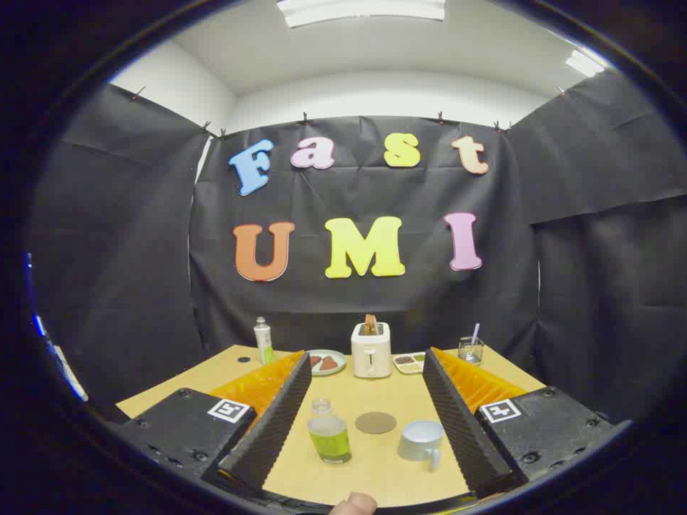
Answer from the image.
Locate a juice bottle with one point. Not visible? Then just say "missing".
(328, 431)

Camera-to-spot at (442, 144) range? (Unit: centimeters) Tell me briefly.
About 100.0 cm from the camera.

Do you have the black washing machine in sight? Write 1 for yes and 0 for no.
0

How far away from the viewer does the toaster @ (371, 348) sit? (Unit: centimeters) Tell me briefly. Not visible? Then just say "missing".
64.5 cm, roughly.

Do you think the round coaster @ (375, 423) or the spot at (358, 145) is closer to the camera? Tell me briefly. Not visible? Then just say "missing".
The round coaster @ (375, 423) is nearer the lens.

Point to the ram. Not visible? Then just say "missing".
missing

